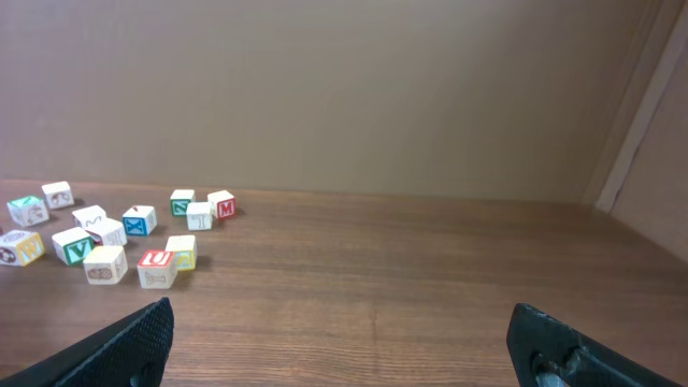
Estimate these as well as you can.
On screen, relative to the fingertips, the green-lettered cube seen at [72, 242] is higher.
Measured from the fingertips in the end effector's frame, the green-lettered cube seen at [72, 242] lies 30.9 cm to the left, 14.5 cm down and 26.3 cm forward.
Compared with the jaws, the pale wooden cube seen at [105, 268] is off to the left.
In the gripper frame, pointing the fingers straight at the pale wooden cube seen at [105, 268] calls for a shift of 25.3 cm to the left and 15.6 cm down.
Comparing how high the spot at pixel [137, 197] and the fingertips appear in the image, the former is higher.
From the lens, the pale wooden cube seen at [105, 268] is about 37.0 cm away.
